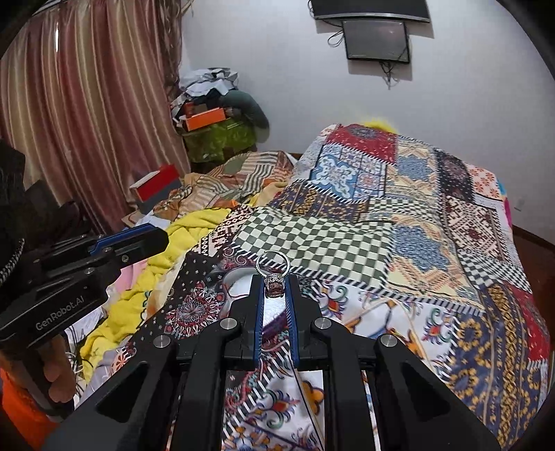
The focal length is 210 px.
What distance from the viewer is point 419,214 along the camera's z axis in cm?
39.6

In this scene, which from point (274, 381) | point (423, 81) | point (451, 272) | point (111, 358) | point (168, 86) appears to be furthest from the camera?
point (168, 86)

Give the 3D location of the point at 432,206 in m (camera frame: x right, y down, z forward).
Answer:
(0.436, -0.062, 0.454)

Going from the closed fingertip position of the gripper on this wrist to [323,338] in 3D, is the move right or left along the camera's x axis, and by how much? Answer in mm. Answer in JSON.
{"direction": "right", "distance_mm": 19}

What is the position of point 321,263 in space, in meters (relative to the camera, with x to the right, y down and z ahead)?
(0.071, 0.046, 0.287)

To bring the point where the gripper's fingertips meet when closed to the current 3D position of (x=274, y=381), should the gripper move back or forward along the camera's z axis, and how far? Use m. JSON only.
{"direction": "forward", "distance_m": 0.058}

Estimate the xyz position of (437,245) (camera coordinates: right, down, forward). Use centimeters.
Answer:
(31.5, 3.0, 31.2)

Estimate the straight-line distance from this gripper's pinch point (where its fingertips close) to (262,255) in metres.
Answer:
0.204

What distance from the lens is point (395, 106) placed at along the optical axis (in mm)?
1016

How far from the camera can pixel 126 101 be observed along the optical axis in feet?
3.911

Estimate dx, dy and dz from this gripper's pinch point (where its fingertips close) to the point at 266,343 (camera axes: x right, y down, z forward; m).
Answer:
(-0.006, 0.099, 0.101)

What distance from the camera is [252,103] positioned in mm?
1406

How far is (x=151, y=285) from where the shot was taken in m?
0.425

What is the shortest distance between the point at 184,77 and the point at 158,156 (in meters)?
0.724

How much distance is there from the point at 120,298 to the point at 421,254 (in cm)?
66.0

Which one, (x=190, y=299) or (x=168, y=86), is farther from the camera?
(x=168, y=86)

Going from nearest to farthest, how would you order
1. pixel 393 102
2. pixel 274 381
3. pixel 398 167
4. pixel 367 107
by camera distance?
pixel 274 381, pixel 398 167, pixel 393 102, pixel 367 107

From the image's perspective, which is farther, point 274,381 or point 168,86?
point 168,86

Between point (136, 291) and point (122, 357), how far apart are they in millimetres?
208

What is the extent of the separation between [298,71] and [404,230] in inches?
55.36

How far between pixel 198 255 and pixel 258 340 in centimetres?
31.3

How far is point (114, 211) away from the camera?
53.10 inches

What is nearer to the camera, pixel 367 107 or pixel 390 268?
pixel 390 268

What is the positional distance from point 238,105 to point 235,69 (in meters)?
0.413

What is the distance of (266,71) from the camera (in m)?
1.305

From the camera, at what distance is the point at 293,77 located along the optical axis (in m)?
1.246

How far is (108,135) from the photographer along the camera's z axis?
3.830ft
